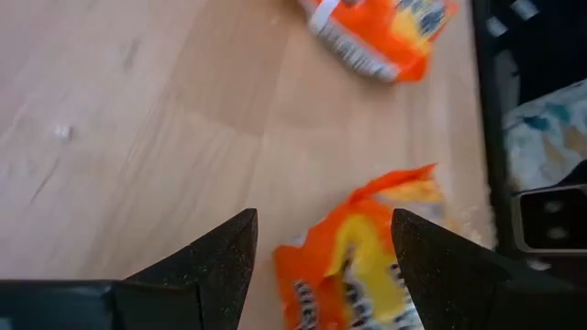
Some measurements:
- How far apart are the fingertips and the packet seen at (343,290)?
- 2.5 centimeters
